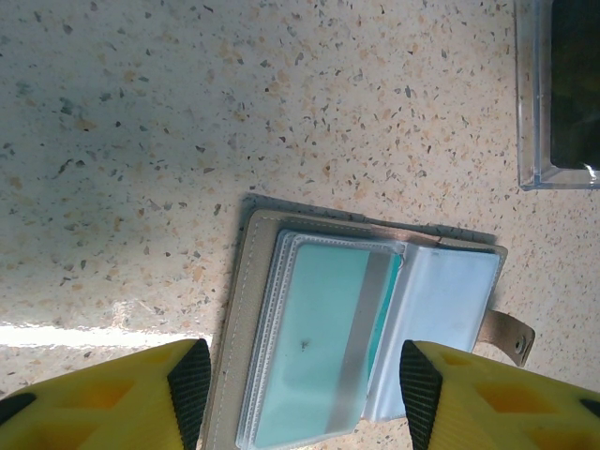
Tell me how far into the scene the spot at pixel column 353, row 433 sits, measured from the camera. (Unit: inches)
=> Around 7.6 in.
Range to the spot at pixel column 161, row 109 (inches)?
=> Around 4.5 in.
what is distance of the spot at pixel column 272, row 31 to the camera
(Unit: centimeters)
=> Around 12.6 cm.
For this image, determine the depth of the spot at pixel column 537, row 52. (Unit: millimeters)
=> Around 186 mm.
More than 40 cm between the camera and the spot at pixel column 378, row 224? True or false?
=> False.
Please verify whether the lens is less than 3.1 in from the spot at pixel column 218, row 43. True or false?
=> False.
